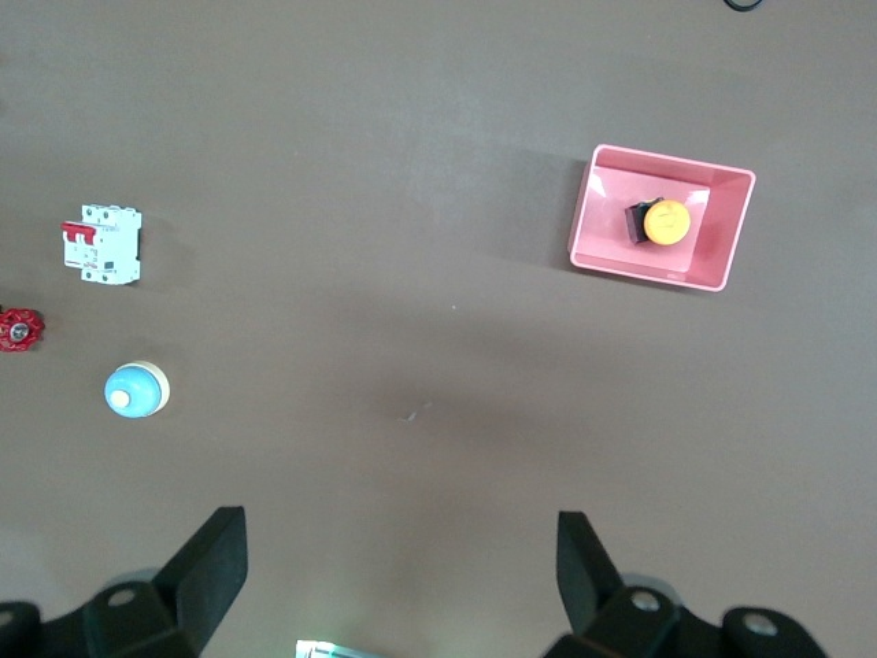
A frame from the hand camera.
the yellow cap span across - 4 centimeters
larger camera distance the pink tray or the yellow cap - the pink tray
